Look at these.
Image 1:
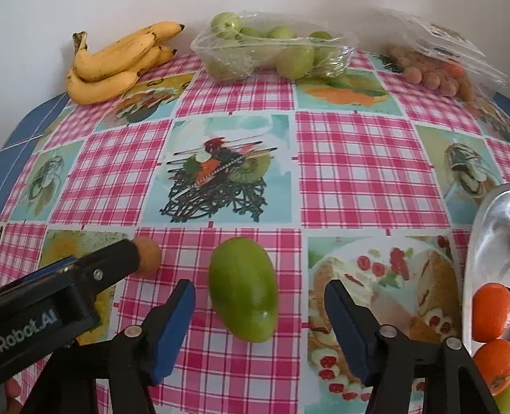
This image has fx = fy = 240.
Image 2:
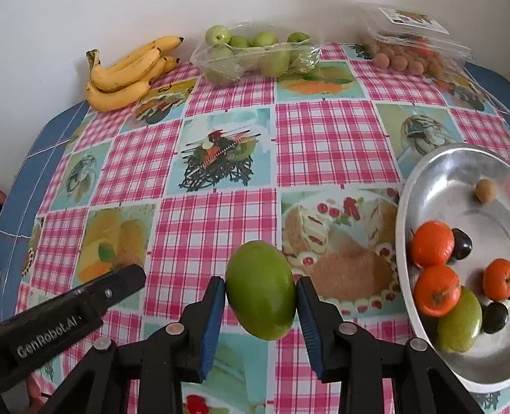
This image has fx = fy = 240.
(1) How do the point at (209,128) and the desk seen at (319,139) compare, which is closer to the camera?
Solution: the desk seen at (319,139)
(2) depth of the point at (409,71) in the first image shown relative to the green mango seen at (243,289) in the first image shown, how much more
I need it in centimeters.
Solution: 13.0 centimeters
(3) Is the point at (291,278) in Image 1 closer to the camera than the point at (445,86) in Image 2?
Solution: yes
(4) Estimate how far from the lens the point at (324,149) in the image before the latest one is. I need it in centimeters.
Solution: 18.8 centimeters
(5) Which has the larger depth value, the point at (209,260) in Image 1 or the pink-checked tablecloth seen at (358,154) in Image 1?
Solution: the pink-checked tablecloth seen at (358,154) in Image 1
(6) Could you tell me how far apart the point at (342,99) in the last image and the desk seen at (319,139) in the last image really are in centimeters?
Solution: 7.7 centimeters
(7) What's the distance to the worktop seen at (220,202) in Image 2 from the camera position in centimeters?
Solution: 22.6 centimeters
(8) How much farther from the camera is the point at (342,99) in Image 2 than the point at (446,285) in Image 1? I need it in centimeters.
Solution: 14.3 centimeters
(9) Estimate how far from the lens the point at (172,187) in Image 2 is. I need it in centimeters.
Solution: 24.9 centimeters
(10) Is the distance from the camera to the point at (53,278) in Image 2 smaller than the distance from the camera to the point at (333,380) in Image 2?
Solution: no
